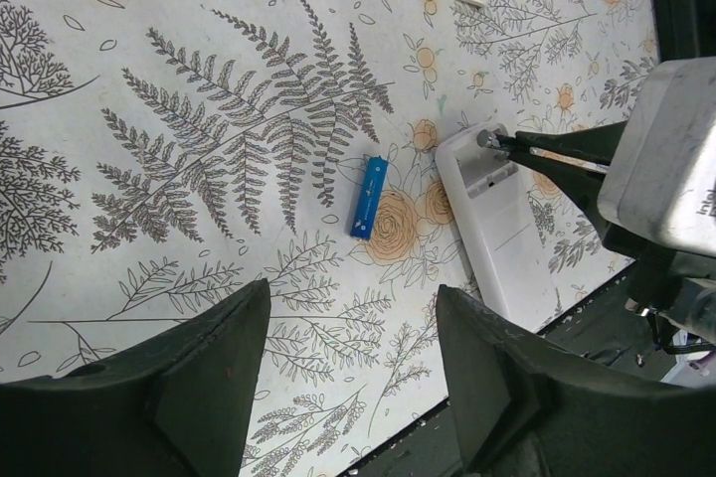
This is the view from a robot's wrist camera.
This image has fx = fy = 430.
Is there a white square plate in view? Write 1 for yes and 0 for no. 0
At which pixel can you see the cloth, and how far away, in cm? (87, 119), 15.9 centimeters
